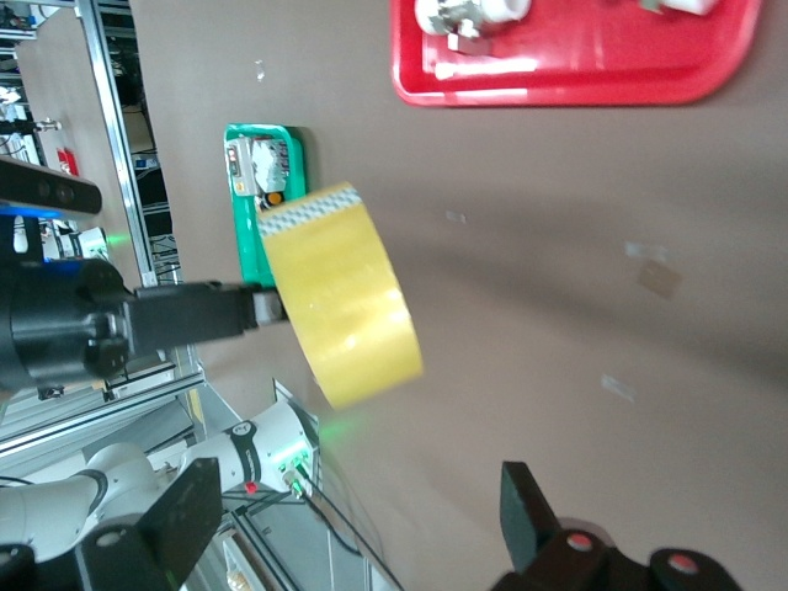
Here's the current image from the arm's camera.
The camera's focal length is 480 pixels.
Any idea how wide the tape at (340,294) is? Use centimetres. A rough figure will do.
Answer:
5 centimetres
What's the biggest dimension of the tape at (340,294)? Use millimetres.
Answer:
94 millimetres
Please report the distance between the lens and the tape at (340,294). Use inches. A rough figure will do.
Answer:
8 inches
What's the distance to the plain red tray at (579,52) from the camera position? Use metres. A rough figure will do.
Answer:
0.38 metres
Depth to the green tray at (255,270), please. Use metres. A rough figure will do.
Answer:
0.98 metres
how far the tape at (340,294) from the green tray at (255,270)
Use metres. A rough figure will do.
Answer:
0.83 metres
